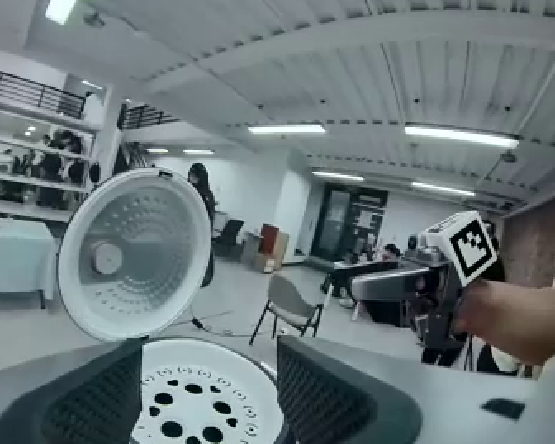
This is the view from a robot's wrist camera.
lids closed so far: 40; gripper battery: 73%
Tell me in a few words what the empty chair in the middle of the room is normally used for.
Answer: sitting on
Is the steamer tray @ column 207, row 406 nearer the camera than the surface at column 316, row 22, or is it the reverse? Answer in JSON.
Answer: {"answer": "steamer tray @ column 207, row 406"}
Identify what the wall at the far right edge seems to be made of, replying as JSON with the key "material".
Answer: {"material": "brick"}
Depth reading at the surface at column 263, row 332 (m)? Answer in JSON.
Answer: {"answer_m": 2.6}
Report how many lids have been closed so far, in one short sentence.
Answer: So far, 40 lids have been closed.
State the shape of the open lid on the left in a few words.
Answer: round, like a disc
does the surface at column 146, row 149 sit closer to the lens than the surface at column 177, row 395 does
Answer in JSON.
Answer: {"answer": false}
